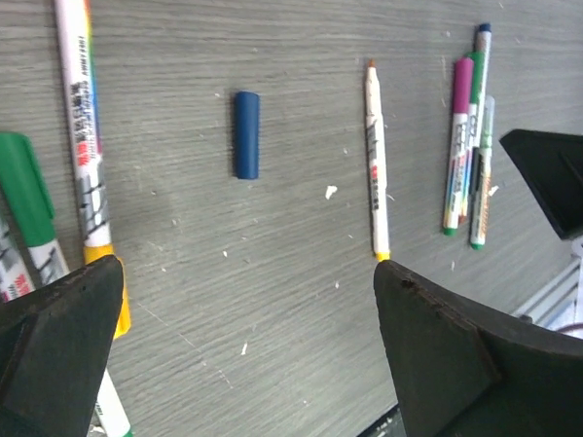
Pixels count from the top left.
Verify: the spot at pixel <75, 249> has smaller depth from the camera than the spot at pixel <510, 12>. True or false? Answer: true
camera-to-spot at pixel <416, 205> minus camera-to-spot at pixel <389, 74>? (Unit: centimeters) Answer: 4.6 centimeters
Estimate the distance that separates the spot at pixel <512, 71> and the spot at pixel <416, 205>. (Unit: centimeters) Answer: 19.3 centimeters
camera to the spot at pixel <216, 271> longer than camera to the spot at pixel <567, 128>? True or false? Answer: false
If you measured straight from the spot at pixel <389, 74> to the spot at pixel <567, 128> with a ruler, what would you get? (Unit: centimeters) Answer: 38.3 centimeters
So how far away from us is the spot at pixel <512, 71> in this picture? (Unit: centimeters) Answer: 41.6 centimeters
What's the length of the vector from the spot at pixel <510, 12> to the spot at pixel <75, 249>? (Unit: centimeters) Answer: 41.9 centimeters
